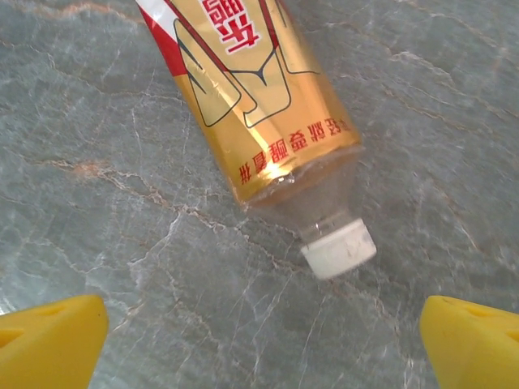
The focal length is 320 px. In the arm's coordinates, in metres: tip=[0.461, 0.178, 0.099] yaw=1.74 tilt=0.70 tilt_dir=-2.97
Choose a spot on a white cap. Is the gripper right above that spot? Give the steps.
White cap: pixel (341, 250)
Spot straight below the gripper: (263, 293)
Gap right in the picture ≈ 0.032 m
Gap up in the picture ≈ 0.020 m
Picture right, in the arm's axes = (cos(yaw), sin(yaw)) = (cos(1.74), sin(1.74)) = (-0.168, 0.986)
Picture up, in the arm's axes = (-sin(yaw), cos(yaw)) = (-0.986, -0.168)
Move = gap right × picture right + gap up × picture up = 0.032 × (-0.168, 0.986) + 0.020 × (-0.986, -0.168) = (-0.025, 0.028) m
Goal = tip + move = (0.461, 0.178) + (-0.025, 0.028) = (0.436, 0.206) m
Length of the move = √((-0.025)² + 0.028²) = 0.038 m
Lined up (within 0.02 m)? 0.038 ≥ 0.02, so no
